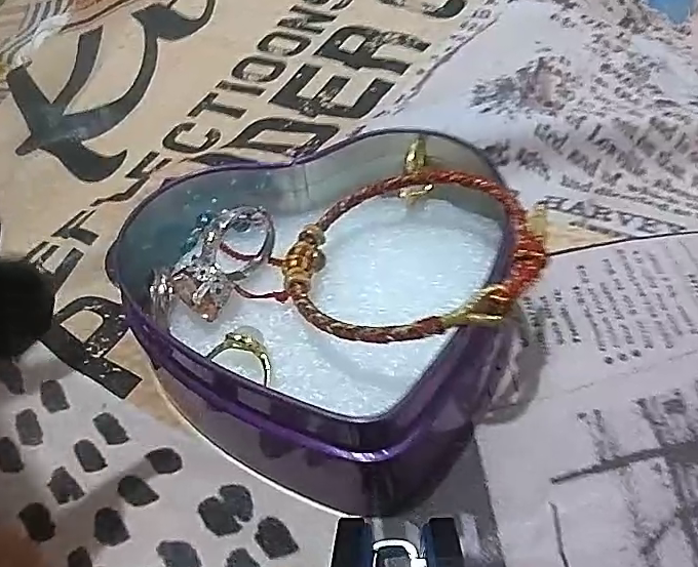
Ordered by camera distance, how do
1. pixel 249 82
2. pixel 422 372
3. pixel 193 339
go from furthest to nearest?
pixel 249 82 → pixel 193 339 → pixel 422 372

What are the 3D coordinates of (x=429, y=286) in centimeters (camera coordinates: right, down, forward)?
(1.8, 0.1, 14.4)

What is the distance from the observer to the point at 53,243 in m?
0.195

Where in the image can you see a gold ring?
[246, 349]

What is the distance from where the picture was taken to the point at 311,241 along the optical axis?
6.22 inches

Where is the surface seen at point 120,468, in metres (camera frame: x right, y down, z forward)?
(-0.056, 0.043, 0.142)

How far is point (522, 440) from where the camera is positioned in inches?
5.40

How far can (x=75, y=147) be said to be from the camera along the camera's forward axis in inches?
9.09

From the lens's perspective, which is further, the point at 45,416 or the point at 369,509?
the point at 45,416

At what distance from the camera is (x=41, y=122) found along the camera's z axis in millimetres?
234

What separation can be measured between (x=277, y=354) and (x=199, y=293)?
0.031 meters

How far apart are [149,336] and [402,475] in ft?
0.207

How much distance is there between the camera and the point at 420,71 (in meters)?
0.239

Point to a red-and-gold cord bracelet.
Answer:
(395, 330)

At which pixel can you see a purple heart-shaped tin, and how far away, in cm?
(303, 415), 11.3 cm

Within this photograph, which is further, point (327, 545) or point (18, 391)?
point (18, 391)

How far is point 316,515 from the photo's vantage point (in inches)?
5.10

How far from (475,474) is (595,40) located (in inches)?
8.38

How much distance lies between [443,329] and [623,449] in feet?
0.172

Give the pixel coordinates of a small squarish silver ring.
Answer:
(400, 566)

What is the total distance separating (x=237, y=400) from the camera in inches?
4.82
